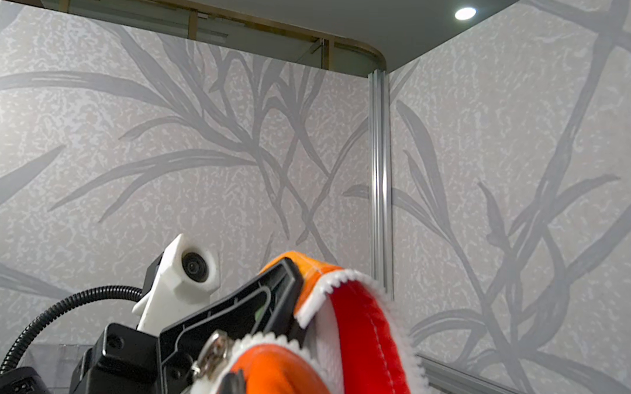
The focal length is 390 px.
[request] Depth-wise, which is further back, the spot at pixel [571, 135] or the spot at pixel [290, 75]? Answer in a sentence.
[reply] It would be the spot at pixel [290, 75].
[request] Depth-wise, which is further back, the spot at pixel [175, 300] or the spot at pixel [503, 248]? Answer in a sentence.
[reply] It would be the spot at pixel [503, 248].
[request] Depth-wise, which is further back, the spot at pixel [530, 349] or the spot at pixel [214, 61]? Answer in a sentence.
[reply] It would be the spot at pixel [214, 61].
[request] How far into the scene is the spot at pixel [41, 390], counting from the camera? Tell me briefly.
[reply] Around 20.8cm.
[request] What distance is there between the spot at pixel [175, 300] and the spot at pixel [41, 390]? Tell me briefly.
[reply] Approximately 8.8cm.
